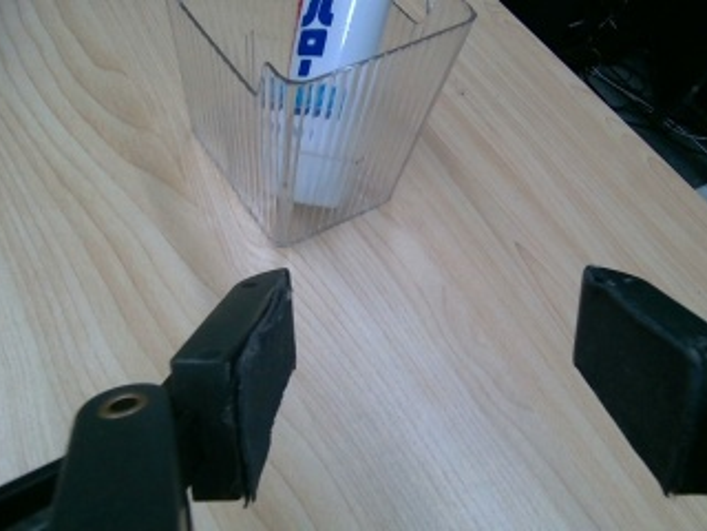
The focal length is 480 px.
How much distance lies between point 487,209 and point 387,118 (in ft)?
0.38

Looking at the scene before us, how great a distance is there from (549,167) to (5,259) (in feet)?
1.04

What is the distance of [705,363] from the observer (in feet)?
0.20

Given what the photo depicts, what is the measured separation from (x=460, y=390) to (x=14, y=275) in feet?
0.68

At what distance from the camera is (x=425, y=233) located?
277 mm

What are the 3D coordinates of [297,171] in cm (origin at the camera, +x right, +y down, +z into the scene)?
(-2.3, -4.0, 20.7)

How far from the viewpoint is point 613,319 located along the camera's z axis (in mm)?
80

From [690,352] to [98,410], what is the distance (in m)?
0.08

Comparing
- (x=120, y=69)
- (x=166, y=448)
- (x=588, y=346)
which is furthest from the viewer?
(x=120, y=69)

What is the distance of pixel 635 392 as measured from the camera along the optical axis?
0.07 m

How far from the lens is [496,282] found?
0.27m

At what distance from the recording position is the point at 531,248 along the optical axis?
28.5cm

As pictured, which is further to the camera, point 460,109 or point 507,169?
point 460,109

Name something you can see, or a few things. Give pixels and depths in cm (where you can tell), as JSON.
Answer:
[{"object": "tube", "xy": [330, 67]}, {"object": "container", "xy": [321, 167], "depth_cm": 21.2}]

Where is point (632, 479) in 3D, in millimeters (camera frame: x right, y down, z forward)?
(135, 103, 219)

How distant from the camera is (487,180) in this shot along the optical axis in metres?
0.31

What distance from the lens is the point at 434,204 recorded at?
11.41 inches

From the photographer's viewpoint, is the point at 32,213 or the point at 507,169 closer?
the point at 32,213
